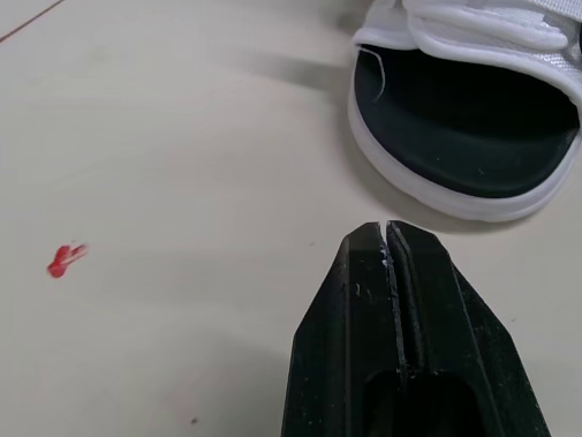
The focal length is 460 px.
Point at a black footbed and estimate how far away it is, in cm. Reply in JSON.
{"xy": [485, 132], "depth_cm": 16.7}
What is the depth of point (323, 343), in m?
0.06
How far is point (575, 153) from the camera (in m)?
0.17
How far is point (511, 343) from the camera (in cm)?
6.6
